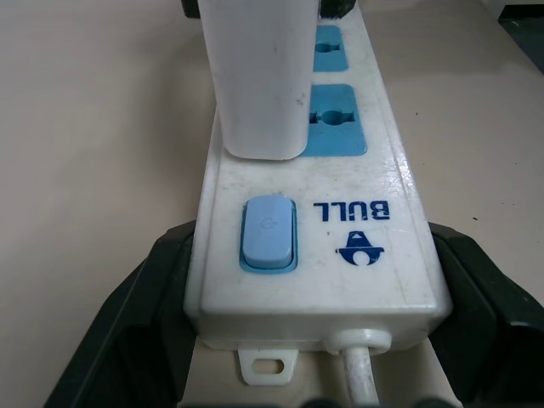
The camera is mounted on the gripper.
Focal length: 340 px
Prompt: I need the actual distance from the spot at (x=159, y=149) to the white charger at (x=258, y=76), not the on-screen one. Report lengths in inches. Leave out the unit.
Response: 3.2

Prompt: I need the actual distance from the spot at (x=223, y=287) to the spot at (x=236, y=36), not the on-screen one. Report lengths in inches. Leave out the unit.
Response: 2.1

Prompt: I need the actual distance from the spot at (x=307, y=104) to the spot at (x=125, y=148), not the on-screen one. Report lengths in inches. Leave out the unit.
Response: 3.6

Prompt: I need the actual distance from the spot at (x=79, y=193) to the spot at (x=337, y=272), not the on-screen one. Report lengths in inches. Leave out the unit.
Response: 4.2

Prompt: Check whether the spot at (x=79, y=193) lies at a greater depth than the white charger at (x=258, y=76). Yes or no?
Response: yes

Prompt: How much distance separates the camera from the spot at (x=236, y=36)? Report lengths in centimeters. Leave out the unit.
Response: 6.7

